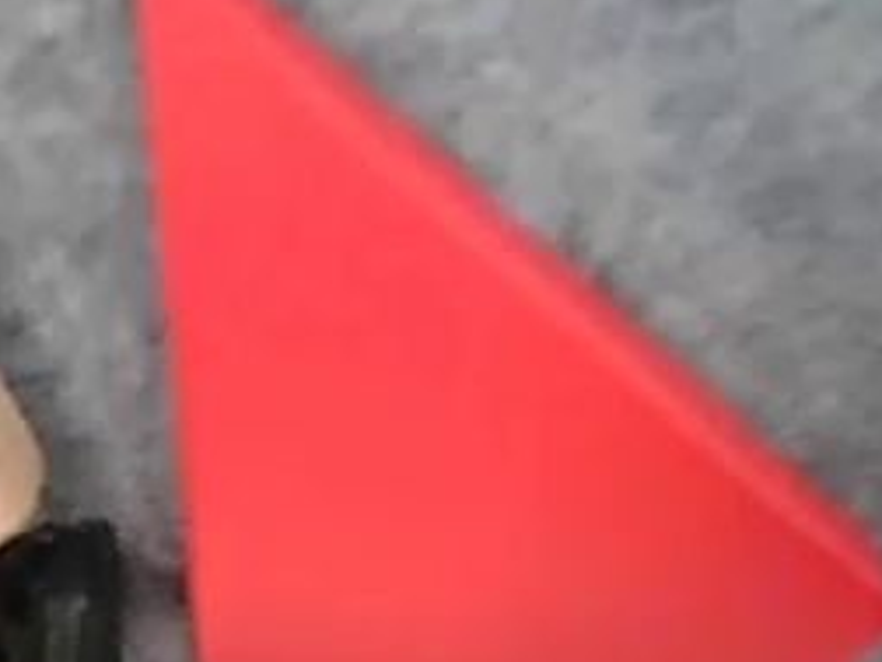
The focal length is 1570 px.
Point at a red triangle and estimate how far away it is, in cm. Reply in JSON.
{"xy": [512, 579], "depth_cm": 10.8}
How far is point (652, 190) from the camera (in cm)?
10.2
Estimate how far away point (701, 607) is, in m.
0.109
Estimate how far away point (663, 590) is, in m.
0.109
